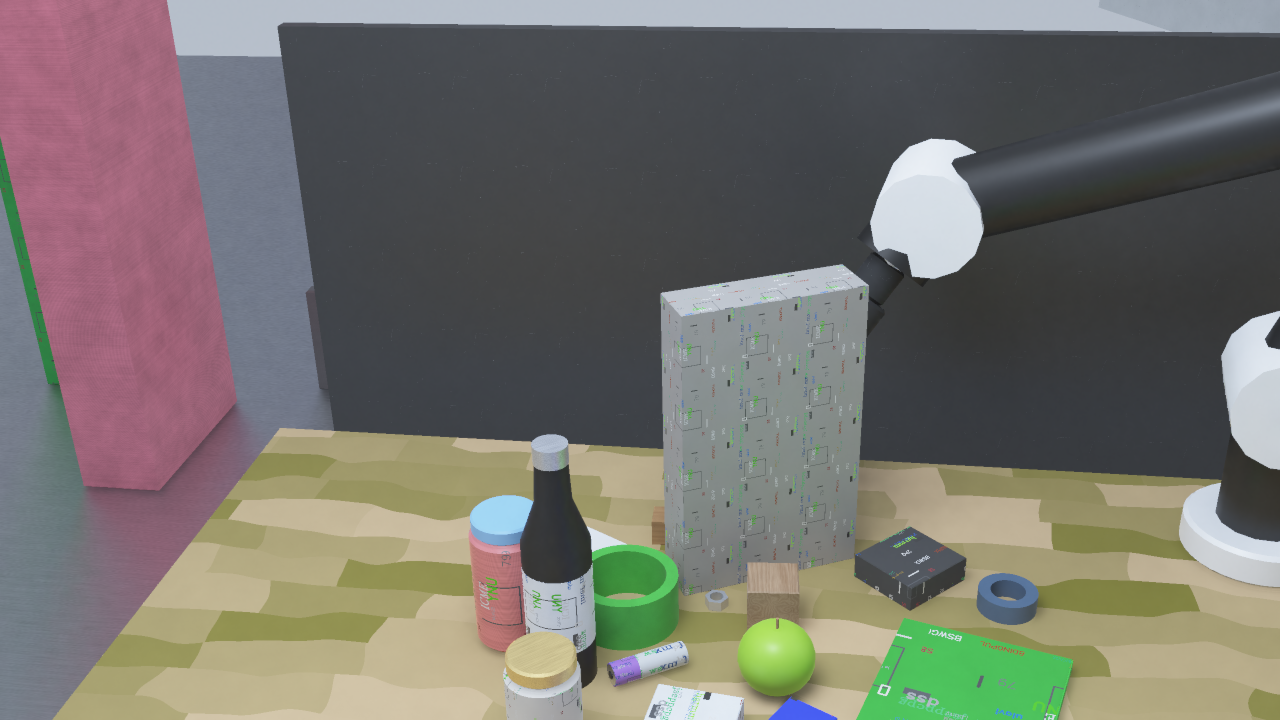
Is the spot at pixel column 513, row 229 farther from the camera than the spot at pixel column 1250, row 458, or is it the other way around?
the spot at pixel column 513, row 229

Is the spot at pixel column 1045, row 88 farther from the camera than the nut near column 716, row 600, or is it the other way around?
the spot at pixel column 1045, row 88

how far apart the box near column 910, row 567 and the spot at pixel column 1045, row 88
0.56 m

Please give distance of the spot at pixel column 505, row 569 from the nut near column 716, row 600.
0.21 m

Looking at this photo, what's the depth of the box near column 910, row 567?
1.29 m

